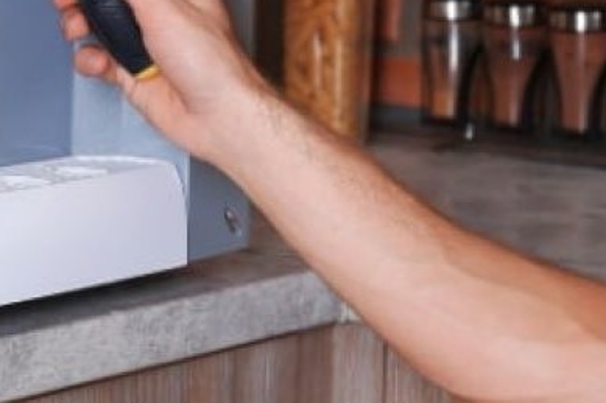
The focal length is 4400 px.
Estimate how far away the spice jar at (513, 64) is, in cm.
381.0
